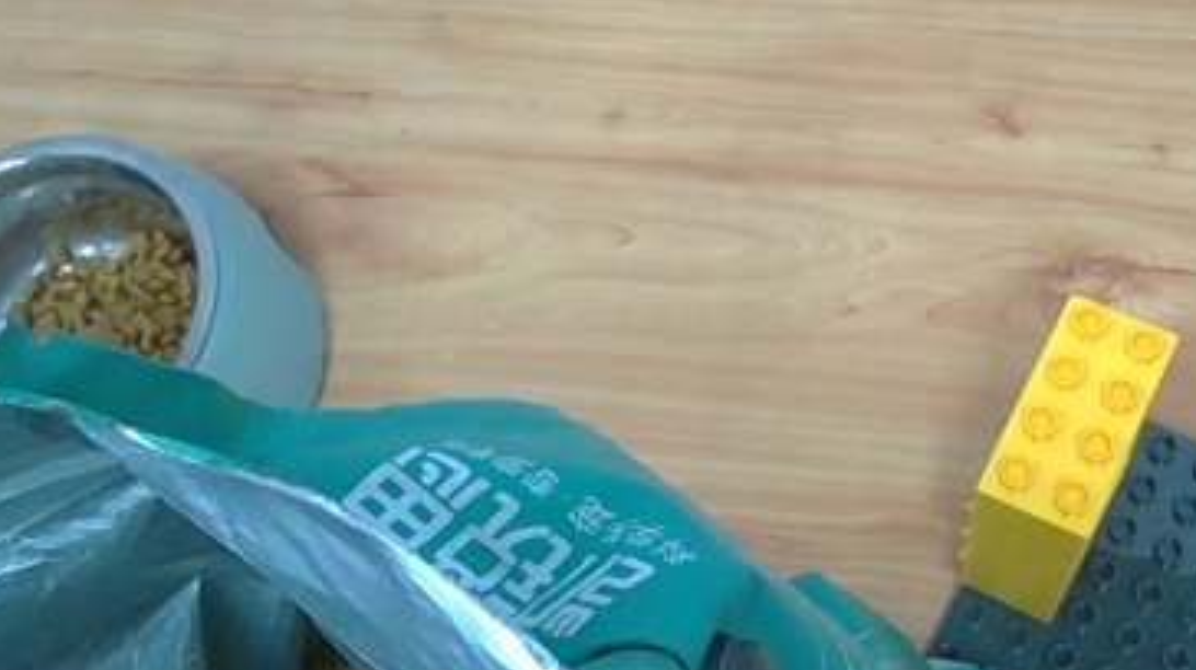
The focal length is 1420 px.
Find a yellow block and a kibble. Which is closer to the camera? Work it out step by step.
Yellow block: at (1066, 445), depth ≈ 37.8 cm
Kibble: at (110, 297), depth ≈ 52.6 cm
Depths: 37.8 < 52.6
Answer: yellow block
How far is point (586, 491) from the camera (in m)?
0.143
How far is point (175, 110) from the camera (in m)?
0.577
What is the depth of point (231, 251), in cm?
49.4
